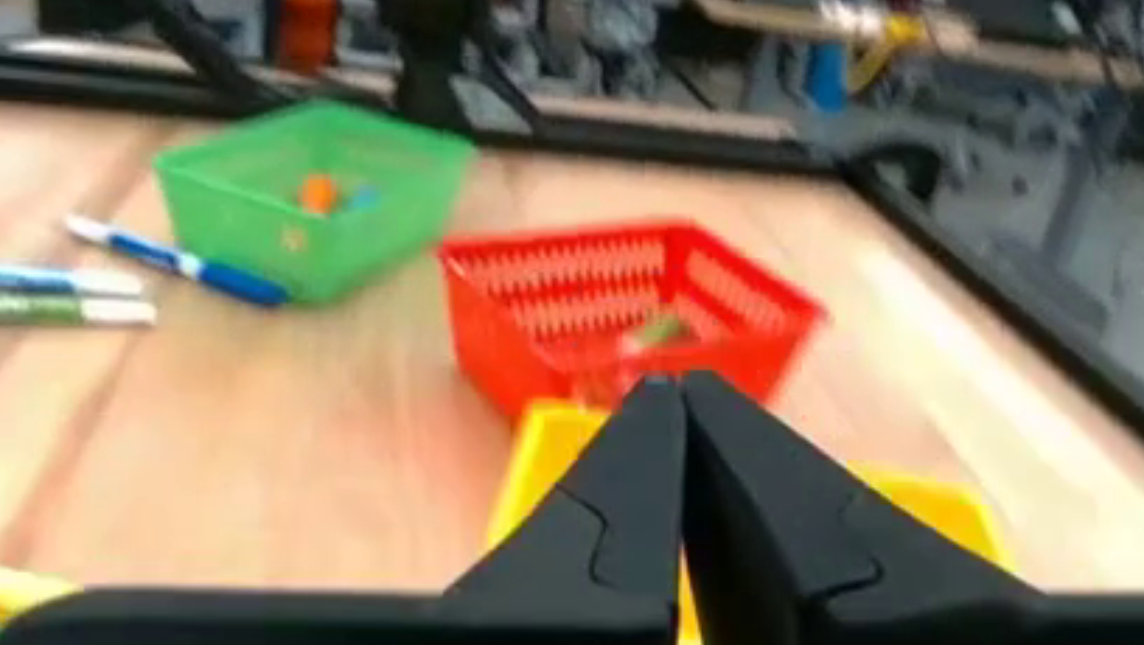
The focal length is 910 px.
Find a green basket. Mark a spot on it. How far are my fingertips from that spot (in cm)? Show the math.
Where the fingertips would meet: pixel (668, 404), depth: about 10.9 cm
Green basket: pixel (250, 200), depth: about 43.6 cm
Forward = object depth - fingertip depth = 43.6 - 10.9 = 32.7 cm
Right of the fingertips: about -16.9 cm
Down from the fingertips: about -4.2 cm
Straight-line distance = sqrt(forward^2 + right^2 + down^2) = sqrt(32.7^2 + (-16.9)^2 + (-4.2)^2) = 37.0 cm
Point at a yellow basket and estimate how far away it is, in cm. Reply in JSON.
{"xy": [562, 424], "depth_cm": 29.4}
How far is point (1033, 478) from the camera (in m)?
0.42
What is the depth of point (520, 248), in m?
0.43
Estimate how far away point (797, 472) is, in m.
0.08
